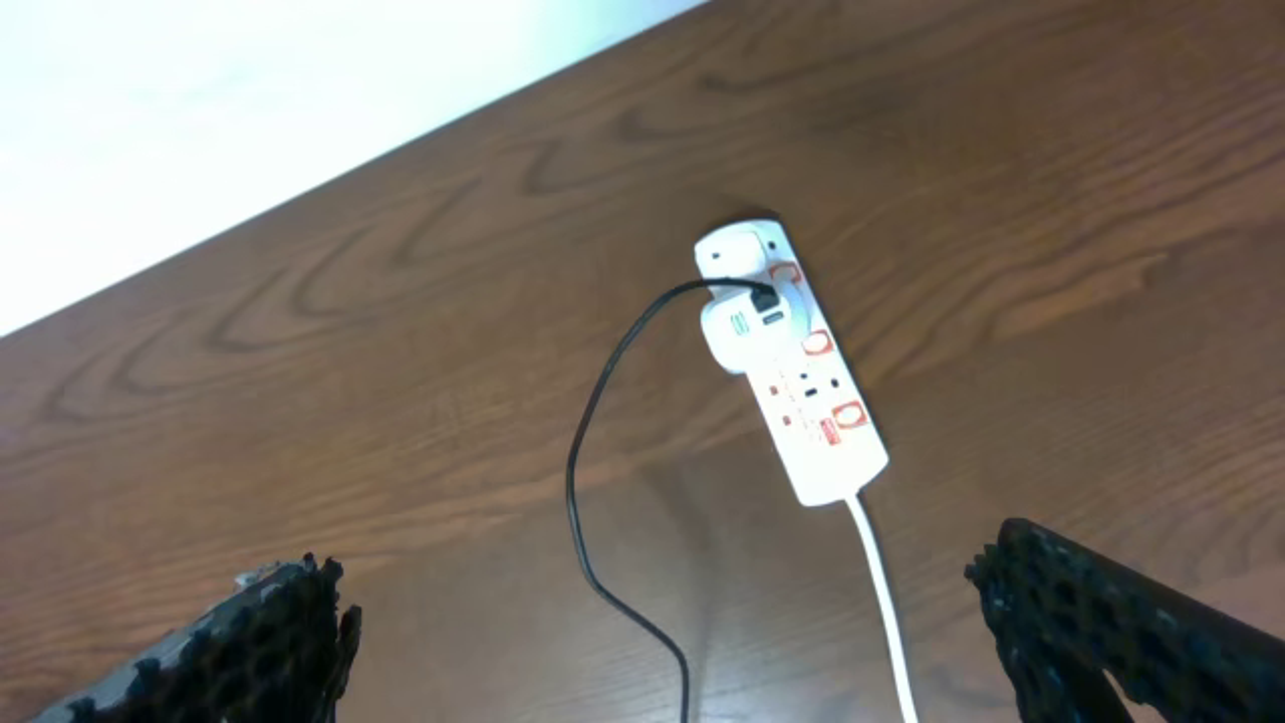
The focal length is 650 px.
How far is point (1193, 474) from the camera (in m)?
0.41
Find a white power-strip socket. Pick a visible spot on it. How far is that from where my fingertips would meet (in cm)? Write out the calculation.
Where the fingertips would meet: at (634, 597), depth ≈ 9.5 cm
White power-strip socket: at (814, 408), depth ≈ 44.6 cm
Ahead = object depth - fingertip depth = 44.6 - 9.5 = 35.1 cm
Right of the fingertips ≈ 12.2 cm
Down from the fingertips ≈ 0.0 cm
Total distance = √(ahead² + right² + down²) = √(35.1² + 12.2² + 0.0²) = 37.2 cm
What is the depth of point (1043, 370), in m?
0.44
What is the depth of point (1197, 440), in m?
0.41
